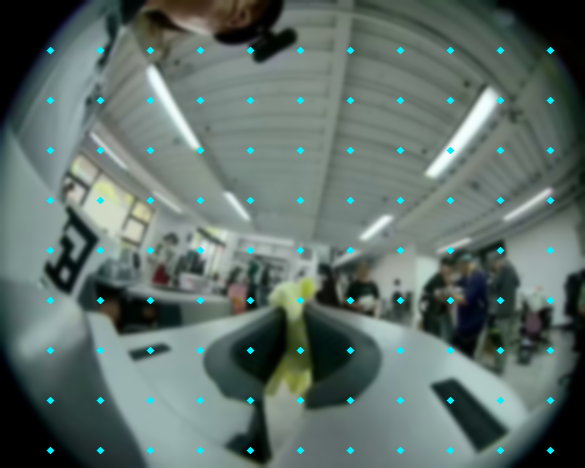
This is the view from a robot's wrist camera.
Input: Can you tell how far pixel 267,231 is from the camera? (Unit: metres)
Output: 5.0 meters.
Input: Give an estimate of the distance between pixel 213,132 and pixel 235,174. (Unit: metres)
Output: 0.9 meters.
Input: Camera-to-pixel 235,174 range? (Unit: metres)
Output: 2.5 meters.
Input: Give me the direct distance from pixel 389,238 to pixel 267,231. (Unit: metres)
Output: 4.2 meters.
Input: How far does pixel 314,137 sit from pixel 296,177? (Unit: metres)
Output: 0.9 meters.
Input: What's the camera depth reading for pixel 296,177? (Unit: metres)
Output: 2.4 meters.
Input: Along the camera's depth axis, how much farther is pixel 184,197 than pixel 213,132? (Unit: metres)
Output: 1.9 meters.
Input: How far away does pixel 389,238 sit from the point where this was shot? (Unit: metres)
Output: 3.9 meters.
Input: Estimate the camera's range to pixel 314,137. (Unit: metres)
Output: 1.6 meters.
